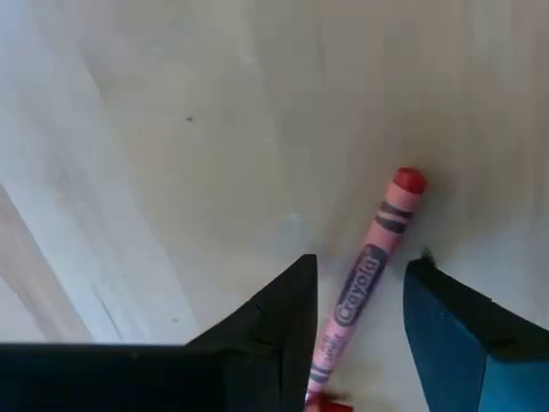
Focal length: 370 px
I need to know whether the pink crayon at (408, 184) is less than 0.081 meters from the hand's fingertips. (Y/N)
Y.
